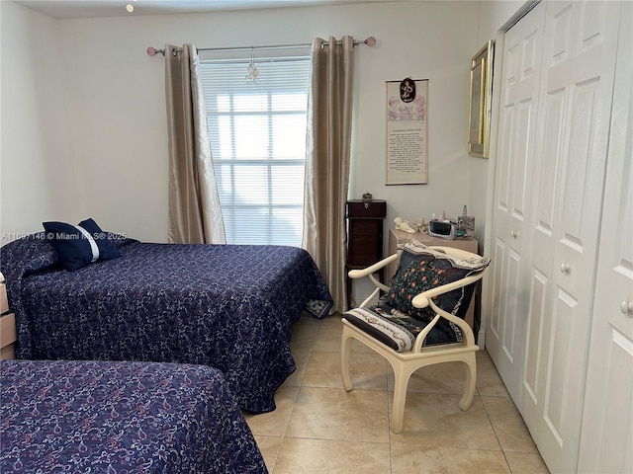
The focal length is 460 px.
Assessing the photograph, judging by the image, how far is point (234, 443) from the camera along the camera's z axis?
1506mm

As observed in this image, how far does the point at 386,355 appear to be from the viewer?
89.1 inches

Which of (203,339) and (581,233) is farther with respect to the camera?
(203,339)

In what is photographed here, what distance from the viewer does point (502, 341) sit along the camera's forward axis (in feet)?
8.68

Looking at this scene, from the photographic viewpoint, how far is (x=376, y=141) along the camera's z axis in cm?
359

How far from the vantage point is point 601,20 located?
4.94 ft

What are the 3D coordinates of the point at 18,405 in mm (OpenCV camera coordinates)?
(-887, 502, 1354)

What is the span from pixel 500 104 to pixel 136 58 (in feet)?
9.32

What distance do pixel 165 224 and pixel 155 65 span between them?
1.32 m

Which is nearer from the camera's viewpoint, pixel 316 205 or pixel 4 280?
pixel 4 280

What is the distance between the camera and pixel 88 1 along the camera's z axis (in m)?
3.30

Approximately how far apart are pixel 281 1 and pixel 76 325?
8.54 feet

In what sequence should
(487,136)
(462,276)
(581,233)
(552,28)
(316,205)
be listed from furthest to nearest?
(316,205)
(487,136)
(462,276)
(552,28)
(581,233)

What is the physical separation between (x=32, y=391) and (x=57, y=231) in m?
1.83

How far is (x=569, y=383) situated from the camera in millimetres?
1708

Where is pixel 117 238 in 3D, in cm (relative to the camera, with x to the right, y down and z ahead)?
(-155, 1, 355)

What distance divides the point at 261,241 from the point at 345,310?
943 mm

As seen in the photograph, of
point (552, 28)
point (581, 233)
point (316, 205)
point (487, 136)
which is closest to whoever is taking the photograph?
point (581, 233)

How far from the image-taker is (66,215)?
3840mm

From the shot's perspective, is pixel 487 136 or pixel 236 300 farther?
pixel 487 136

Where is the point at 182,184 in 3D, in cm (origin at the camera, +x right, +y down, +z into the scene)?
(-110, -44, 374)

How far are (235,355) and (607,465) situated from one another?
1.64 m

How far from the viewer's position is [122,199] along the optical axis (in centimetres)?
397
